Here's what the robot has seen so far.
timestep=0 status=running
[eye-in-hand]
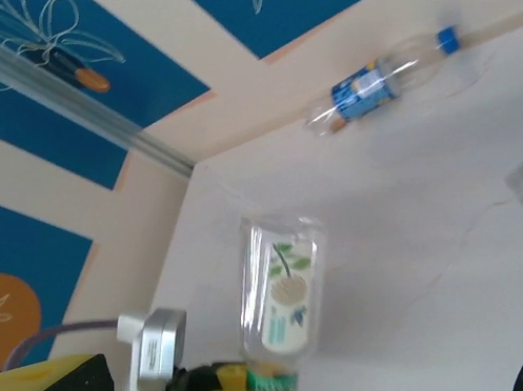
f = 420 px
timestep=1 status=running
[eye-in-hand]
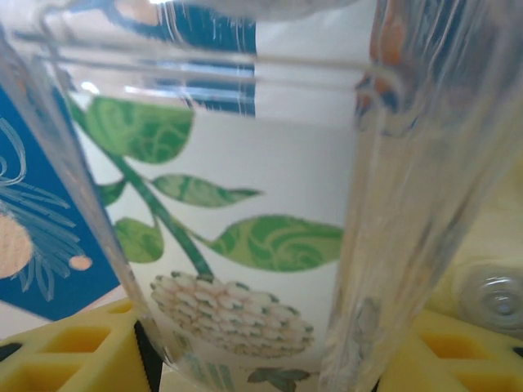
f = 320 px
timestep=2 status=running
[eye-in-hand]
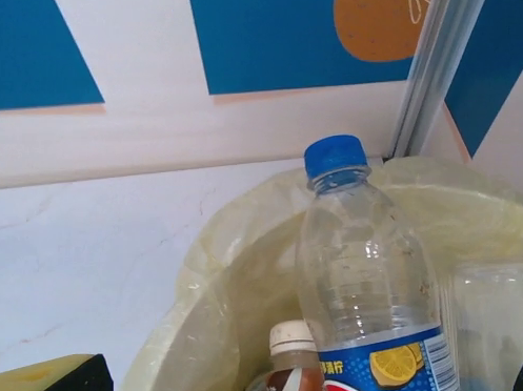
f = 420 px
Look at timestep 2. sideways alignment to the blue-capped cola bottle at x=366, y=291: 2.3 centimetres right.
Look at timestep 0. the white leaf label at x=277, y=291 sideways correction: 2.2 centimetres left.
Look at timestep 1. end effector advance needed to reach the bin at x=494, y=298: 9.4 centimetres.
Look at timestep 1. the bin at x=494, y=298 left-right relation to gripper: Right.
